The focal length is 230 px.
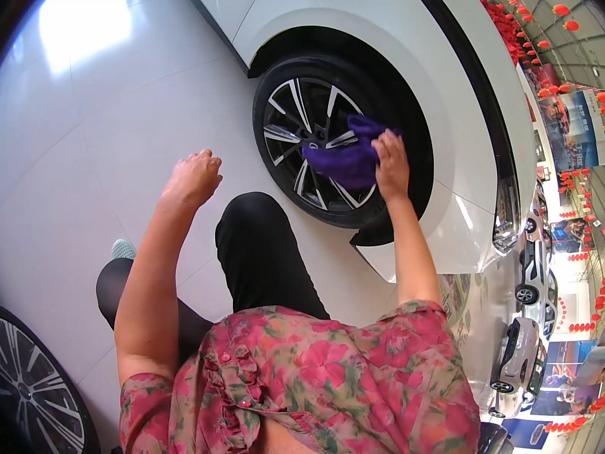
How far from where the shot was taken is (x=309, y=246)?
3.569ft

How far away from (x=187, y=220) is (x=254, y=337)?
0.18m

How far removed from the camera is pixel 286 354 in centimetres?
24.3

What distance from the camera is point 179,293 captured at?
0.70m

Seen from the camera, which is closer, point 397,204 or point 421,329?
point 421,329

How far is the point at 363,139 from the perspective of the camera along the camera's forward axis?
51.0 centimetres

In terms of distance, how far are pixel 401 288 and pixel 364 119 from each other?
1.280ft

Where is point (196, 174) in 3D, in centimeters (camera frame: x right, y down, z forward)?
(-15.0, -7.4, 29.8)

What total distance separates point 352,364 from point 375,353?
0.213ft

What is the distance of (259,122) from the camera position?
0.79m

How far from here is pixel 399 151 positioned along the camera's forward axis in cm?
46.2

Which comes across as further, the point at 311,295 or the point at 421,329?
the point at 311,295

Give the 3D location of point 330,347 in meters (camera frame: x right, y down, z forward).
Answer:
(0.031, 0.138, 0.242)

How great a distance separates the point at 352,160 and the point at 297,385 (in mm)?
503

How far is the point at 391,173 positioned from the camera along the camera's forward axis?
468 mm

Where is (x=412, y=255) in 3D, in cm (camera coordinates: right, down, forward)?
(21.3, 5.4, 41.4)

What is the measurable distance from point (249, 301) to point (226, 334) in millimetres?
162

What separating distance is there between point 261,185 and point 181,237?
2.708 feet

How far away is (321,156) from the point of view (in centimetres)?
60.9

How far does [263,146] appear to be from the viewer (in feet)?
2.83
